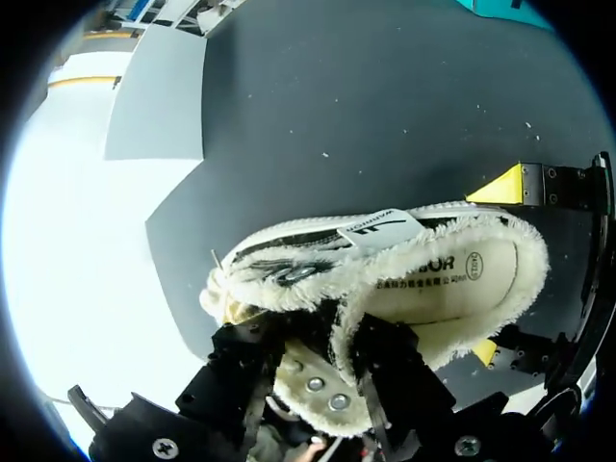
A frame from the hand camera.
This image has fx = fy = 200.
The range from the camera to the spot at (255, 345) is 7.4 cm.
The range from the camera to the spot at (479, 160) is 9.5 cm.
The range from the camera to the spot at (327, 405) is 7.8 cm.
